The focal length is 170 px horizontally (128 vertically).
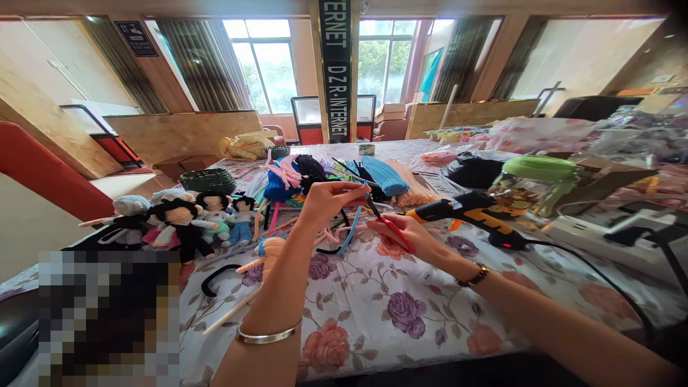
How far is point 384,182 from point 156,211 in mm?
438

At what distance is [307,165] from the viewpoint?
1.475ft

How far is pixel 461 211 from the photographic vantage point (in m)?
0.276

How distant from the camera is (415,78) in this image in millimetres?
3208

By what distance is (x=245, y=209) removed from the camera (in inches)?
14.57

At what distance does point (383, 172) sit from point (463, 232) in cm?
25.0

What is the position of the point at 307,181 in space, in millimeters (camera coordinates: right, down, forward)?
(-61, -41, 357)

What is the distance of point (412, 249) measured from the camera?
211 millimetres

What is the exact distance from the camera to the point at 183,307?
0.741ft

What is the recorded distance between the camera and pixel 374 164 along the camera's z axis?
537 mm

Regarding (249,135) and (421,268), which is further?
(249,135)

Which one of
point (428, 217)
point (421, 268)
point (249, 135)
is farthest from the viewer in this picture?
point (249, 135)

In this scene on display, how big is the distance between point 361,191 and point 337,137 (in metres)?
4.658

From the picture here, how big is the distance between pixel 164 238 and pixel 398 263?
1.239 ft

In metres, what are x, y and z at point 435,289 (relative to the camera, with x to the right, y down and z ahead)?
(0.133, 0.167, 0.231)

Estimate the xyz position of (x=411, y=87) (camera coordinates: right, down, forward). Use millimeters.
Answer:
(1487, -2870, 3406)

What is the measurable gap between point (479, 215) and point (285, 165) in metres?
0.443

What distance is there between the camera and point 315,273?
0.262 m

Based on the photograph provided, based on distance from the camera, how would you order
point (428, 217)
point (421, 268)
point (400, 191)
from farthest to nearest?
point (400, 191), point (428, 217), point (421, 268)

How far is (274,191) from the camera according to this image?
0.374 m

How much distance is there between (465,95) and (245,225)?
3.323 metres

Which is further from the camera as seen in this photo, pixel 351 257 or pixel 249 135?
pixel 249 135
